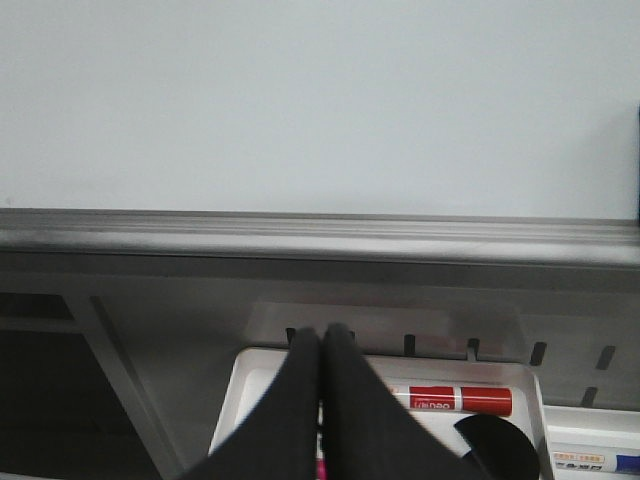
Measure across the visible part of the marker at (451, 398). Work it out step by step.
Actual size ~ 1.5 cm
Endpoints: (451, 386), (451, 410)
Size in pixels = 410 - 386 = 24 px
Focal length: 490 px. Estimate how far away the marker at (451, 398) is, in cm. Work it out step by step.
Distance = focal length * actual size / size in pixels = 490 * 1.5 / 24 = 30.6 cm
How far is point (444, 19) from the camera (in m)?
0.228
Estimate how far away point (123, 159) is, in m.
0.256
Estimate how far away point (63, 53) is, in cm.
25.6
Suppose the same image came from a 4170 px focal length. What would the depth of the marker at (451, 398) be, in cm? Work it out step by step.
Distance = focal length * actual size / size in pixels = 4170 * 1.5 / 24 = 260.6 cm
